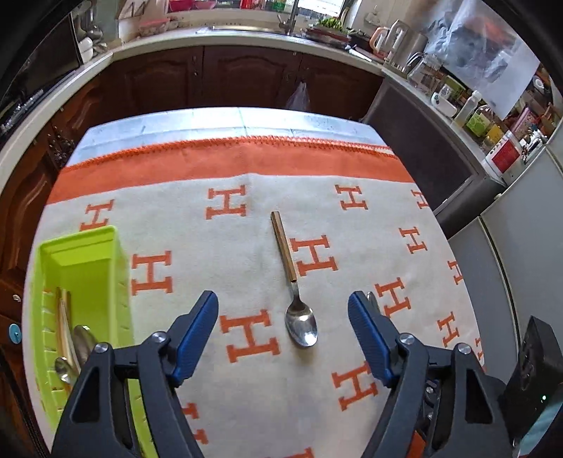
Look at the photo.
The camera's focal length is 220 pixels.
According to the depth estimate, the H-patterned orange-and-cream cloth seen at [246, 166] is 0.278 m from the camera.
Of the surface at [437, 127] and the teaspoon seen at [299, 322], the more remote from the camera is the surface at [437, 127].
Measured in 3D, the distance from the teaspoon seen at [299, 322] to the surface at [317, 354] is 0.037 m.
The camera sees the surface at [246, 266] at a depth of 0.211 m.
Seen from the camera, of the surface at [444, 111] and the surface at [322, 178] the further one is the surface at [444, 111].
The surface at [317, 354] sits 0.182 m from the camera.
